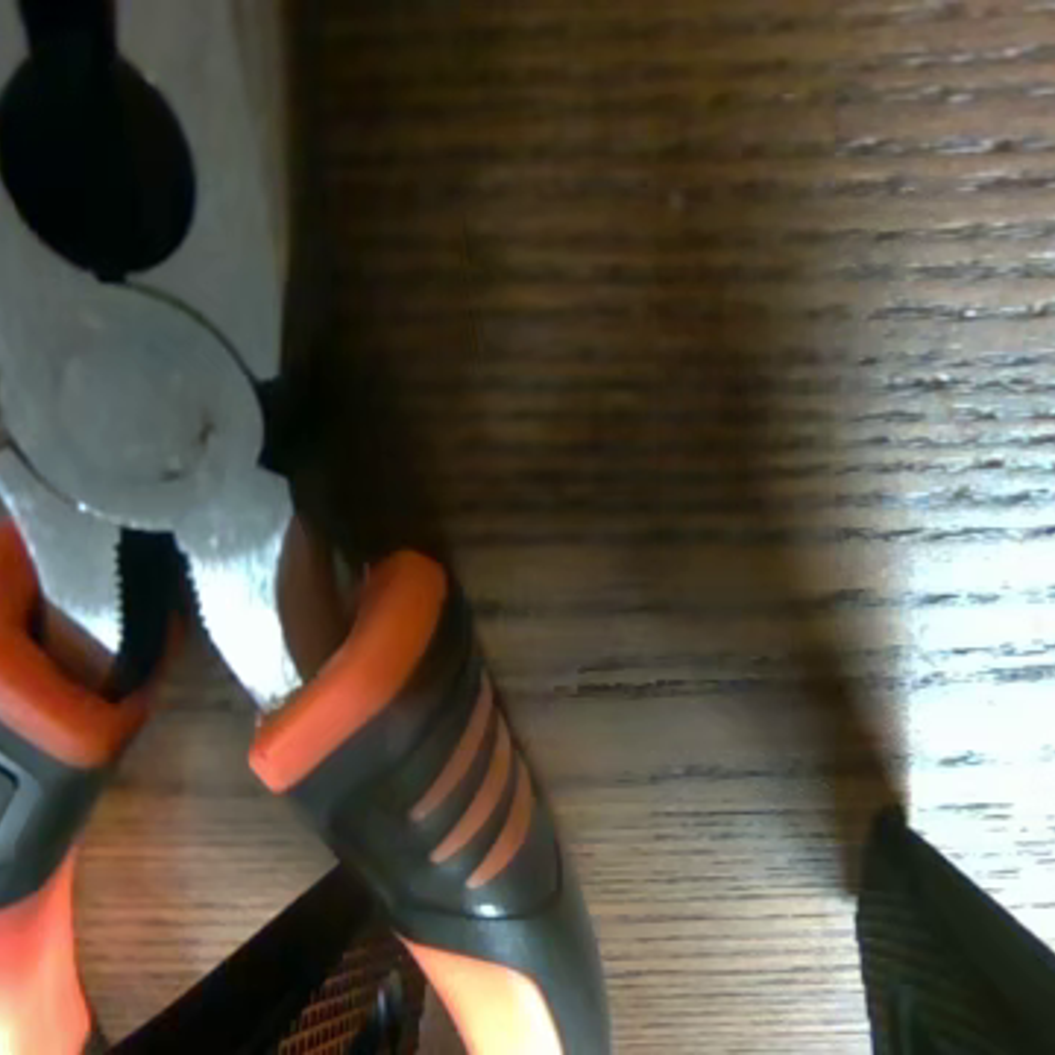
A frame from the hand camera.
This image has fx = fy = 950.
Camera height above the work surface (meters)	0.07
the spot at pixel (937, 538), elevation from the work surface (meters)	0.00
